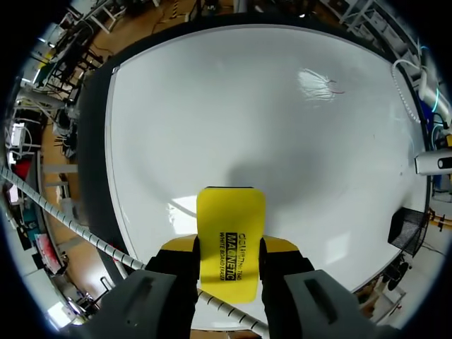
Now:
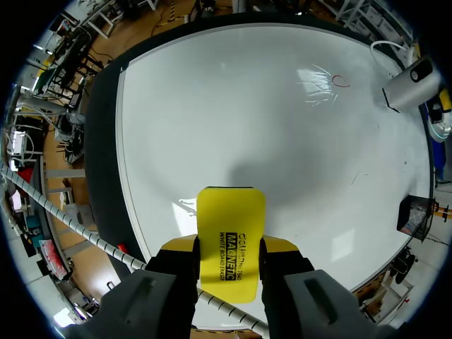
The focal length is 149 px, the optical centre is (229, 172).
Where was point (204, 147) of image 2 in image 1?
[194, 149]
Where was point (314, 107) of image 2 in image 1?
[312, 113]
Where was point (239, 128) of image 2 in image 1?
[230, 131]
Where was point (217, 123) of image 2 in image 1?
[209, 124]
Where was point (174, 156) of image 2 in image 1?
[164, 156]
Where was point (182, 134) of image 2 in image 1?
[173, 134]
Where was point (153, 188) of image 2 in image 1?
[142, 187]
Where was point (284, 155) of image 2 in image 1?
[276, 162]
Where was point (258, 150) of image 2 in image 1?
[250, 154]
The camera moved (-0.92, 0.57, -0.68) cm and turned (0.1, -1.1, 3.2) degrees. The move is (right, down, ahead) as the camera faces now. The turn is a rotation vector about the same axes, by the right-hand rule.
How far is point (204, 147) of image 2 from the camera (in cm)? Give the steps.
Match in image 1: (194, 149)
Lens distortion: small
Corrected for the turn = (194, 149) rotated by (-0.1, 1.1, -3.2) degrees = (196, 151)
Parallax in x = 196 - 204 = -8 px, too small to triangulate
Depth by eye: about 17.9 cm
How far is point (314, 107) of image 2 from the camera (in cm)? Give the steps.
Match in image 1: (312, 113)
Lens distortion: too large to triangulate
Depth by eye: about 16.8 cm
